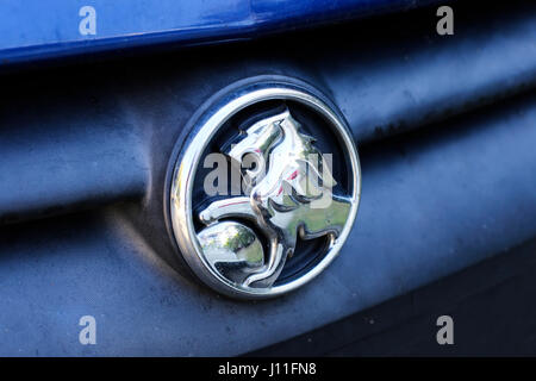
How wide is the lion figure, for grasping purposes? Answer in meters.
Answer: 0.059
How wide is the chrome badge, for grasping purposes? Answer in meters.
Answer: 0.079
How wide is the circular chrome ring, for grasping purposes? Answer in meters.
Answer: 0.076
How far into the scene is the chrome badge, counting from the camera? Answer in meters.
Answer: 0.407
